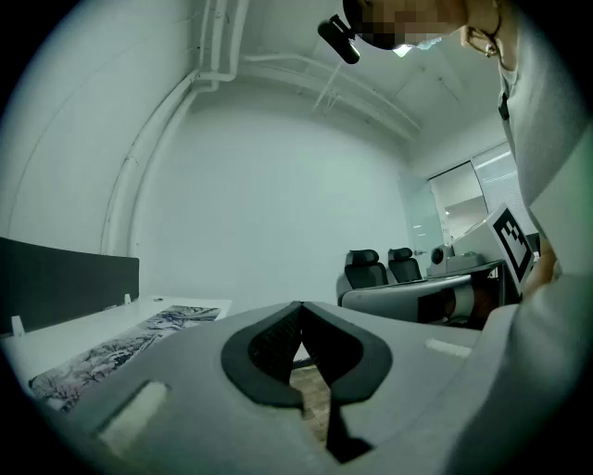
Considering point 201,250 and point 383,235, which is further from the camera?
point 383,235

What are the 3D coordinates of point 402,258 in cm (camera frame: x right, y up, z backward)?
(128.5, -28.9, -147.1)

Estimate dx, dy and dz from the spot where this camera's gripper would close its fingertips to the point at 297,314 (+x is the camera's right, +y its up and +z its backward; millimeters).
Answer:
(-8, -6, 14)

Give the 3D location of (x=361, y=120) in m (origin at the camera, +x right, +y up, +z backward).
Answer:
(1.201, 2.161, -2.054)

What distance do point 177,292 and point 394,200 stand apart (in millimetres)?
2710

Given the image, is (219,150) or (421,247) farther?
(421,247)

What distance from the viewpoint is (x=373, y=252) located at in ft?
4.358

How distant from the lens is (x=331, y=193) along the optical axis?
1416 millimetres

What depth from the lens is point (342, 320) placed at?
7.3 centimetres

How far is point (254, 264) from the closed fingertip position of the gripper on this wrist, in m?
0.993

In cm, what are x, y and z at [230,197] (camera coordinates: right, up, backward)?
(-54.7, 30.5, -104.4)

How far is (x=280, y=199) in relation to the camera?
3.930 feet

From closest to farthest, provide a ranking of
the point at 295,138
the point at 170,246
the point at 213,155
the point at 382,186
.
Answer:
1. the point at 170,246
2. the point at 213,155
3. the point at 295,138
4. the point at 382,186

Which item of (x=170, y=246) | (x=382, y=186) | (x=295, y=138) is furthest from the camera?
(x=382, y=186)

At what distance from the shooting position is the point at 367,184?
65.81 inches

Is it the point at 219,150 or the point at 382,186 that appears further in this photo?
the point at 382,186

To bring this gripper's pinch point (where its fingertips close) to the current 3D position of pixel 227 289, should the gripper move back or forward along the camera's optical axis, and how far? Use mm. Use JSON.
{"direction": "forward", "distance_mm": 808}

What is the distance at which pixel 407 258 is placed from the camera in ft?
4.859

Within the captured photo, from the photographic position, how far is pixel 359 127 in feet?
6.403

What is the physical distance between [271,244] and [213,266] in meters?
0.474

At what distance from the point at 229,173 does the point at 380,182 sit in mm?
1941

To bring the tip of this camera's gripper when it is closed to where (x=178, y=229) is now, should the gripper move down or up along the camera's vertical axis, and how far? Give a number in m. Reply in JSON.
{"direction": "up", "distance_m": 0.093}

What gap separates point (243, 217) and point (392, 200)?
6.614 ft

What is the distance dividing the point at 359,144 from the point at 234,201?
1.994 meters

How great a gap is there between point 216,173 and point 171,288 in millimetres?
962

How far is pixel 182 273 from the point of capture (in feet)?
2.699

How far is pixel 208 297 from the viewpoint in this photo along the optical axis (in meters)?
0.857
